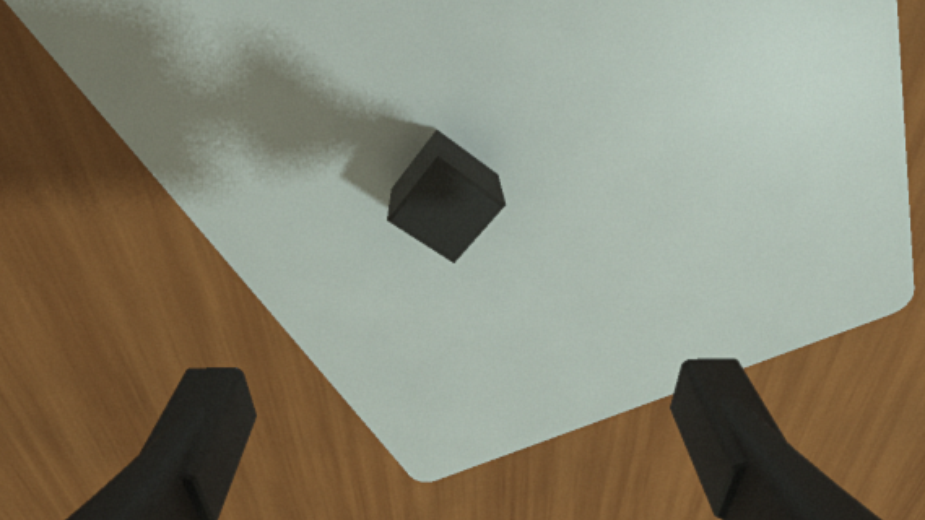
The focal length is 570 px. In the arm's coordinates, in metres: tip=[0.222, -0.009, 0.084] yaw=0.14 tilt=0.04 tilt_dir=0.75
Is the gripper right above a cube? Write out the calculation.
Cube: at (446, 197)
Where the gripper would land: (452, 222)
Offset right in the image: about -0.002 m
Offset up in the image: about 0.008 m
Image right, in the arm's axes = (cos(yaw), sin(yaw)) = (cos(0.14), sin(0.14)) = (0.990, 0.140)
Image up, in the arm's axes = (-sin(yaw), cos(yaw)) = (-0.140, 0.990)
Move = offset right * image right + offset up * image up = -0.002 * (0.990, 0.140) + 0.008 * (-0.140, 0.990) = (-0.003, 0.008) m
Target = tip + move = (0.222, -0.009) + (-0.003, 0.008) = (0.219, -0.001) m
Length of the move = sqrt((-0.003)^2 + 0.008^2) = 0.009 m
Lined up (within 0.02 m)? 0.009 < 0.02, so yes
